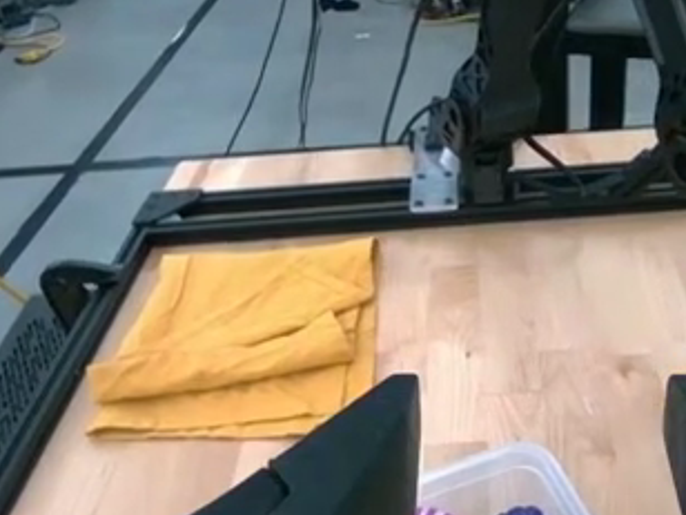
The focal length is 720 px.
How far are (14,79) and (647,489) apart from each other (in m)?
3.949

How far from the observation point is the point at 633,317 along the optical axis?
60.2 centimetres

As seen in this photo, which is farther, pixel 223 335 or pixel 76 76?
pixel 76 76

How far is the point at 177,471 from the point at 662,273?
1.489 feet

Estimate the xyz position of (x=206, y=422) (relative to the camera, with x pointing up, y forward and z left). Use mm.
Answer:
(-132, 598, 106)

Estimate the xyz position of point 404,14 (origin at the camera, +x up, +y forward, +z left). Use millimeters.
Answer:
(1250, 3772, -327)

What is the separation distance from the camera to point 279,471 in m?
0.075

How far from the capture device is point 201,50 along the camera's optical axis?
3.849m

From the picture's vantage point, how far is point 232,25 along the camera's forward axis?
4.068 metres

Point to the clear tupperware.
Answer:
(571, 511)

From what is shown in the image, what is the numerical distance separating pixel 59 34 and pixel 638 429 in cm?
435.0

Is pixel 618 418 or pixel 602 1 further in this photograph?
pixel 602 1

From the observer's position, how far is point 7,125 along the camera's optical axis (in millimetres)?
3430

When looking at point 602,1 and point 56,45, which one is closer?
point 602,1

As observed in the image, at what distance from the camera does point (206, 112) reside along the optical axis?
3257 mm

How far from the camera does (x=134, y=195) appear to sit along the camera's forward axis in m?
2.781

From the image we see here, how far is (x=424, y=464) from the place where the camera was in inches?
20.66

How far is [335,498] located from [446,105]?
27.23 inches
